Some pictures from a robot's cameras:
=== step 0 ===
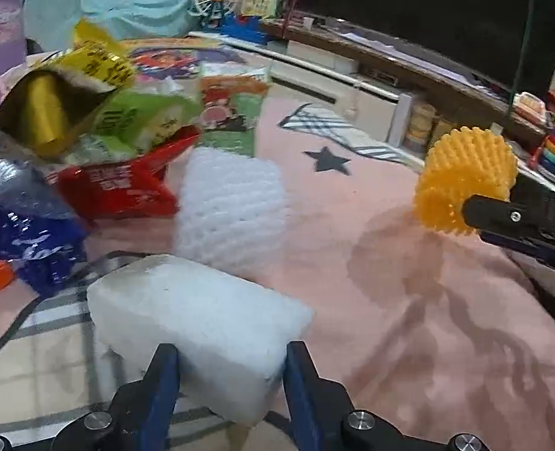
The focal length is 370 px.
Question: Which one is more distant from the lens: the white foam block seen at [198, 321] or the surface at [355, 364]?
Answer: the surface at [355, 364]

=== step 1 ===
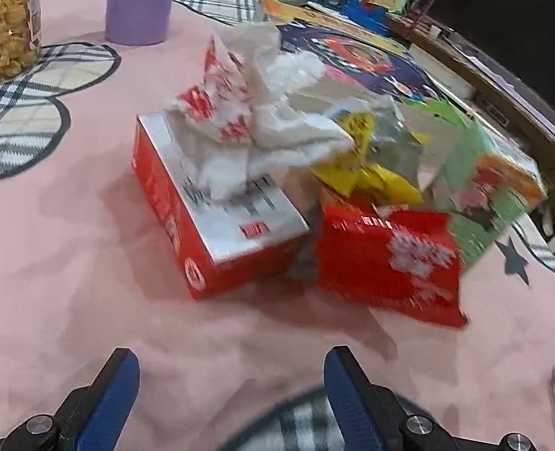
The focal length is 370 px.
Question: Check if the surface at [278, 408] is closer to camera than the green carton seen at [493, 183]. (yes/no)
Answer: yes

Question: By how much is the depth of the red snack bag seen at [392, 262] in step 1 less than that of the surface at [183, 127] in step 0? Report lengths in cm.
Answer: 7.9 cm

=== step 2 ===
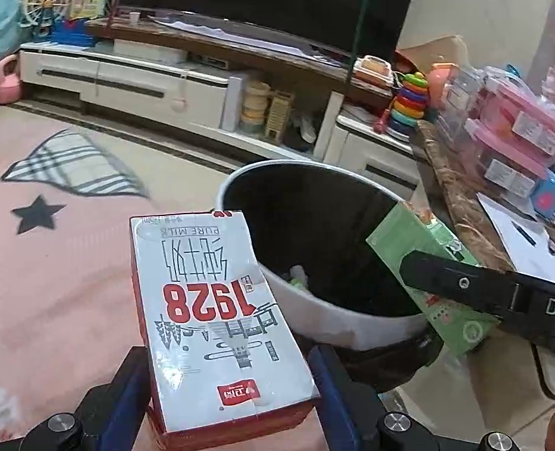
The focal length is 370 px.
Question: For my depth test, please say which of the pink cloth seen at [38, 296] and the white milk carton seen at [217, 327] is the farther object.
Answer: the pink cloth

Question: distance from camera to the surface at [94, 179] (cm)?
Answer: roughly 29.9 cm

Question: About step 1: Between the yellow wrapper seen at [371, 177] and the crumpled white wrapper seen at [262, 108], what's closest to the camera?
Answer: the crumpled white wrapper

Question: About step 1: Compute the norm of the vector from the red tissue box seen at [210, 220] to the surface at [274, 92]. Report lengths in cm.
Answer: roughly 5.2 cm

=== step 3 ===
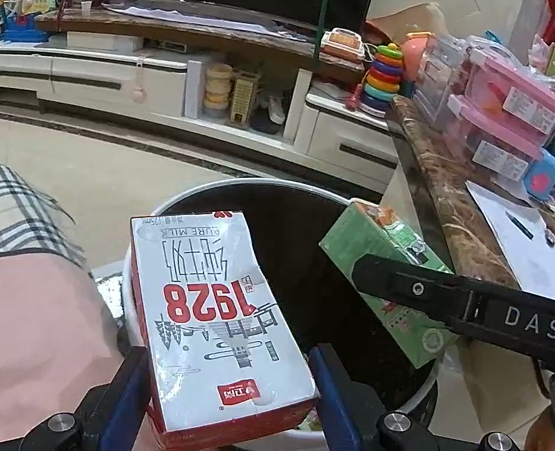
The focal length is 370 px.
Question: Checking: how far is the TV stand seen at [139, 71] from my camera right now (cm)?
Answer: roughly 116.7 cm

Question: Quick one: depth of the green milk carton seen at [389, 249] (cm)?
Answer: roughly 17.1 cm

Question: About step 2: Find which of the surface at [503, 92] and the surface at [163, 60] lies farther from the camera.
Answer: the surface at [163, 60]

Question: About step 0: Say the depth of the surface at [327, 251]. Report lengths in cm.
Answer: roughly 22.9 cm

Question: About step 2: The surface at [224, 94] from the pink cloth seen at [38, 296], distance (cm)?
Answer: roughly 123.2 cm

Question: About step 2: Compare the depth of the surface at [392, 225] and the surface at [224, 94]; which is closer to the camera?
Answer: the surface at [392, 225]

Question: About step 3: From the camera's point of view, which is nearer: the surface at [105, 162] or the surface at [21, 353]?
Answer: the surface at [21, 353]

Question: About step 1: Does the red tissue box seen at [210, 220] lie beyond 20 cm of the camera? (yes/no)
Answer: no

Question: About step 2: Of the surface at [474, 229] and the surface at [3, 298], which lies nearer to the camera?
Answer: the surface at [3, 298]

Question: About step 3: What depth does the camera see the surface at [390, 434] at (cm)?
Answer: roughly 6.9 cm

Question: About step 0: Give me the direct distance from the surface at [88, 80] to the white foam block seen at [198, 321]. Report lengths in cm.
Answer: roughly 10.4 cm

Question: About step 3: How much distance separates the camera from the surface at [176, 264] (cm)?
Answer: roughly 12.2 cm

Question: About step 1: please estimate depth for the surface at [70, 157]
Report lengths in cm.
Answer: roughly 17.0 cm

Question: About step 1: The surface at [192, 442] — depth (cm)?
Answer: roughly 10.4 cm

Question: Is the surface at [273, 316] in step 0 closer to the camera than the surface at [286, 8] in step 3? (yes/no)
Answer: yes

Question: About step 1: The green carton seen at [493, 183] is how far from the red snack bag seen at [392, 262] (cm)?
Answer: roughly 7.9 cm

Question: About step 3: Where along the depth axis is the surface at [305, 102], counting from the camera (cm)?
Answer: roughly 116.3 cm

